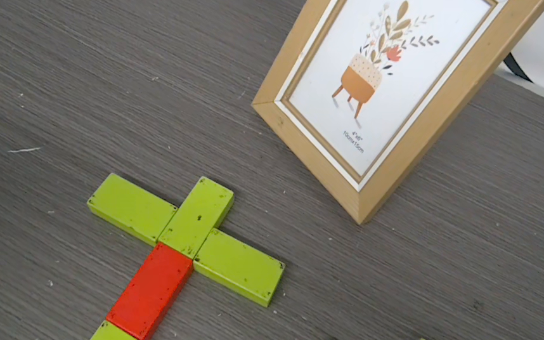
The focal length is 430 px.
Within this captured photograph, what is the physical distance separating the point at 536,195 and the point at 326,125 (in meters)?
0.205

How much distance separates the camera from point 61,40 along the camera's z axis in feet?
1.423

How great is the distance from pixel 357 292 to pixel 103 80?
0.947 feet

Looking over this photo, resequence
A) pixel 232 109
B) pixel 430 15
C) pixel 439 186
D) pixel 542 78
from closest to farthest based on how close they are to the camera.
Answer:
pixel 430 15 → pixel 439 186 → pixel 232 109 → pixel 542 78

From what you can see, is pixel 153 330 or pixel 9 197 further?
pixel 9 197

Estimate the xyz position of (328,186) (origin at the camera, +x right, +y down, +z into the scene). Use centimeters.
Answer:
(4.6, 1.3, 33.9)

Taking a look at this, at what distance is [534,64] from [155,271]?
43.9 cm

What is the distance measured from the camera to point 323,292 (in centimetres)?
30.8

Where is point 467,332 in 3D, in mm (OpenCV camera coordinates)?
(145, 112, 298)

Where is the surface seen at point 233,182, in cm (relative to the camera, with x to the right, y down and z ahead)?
(-3.1, 1.0, 35.6)

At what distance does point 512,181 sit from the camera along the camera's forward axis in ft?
1.231

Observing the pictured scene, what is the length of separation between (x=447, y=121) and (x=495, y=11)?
0.216 ft

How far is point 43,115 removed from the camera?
0.383m

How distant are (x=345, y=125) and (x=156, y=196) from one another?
153 mm

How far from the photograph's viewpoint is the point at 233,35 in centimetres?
45.2

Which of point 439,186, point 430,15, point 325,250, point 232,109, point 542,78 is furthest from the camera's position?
point 542,78

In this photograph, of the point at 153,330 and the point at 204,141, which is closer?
the point at 153,330

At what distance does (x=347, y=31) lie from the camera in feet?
1.047

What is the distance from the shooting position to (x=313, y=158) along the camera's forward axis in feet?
1.134

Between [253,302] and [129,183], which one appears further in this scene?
[129,183]

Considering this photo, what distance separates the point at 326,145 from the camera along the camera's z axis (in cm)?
34.0

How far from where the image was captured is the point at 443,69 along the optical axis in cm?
27.5

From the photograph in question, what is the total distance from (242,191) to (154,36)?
0.193 meters
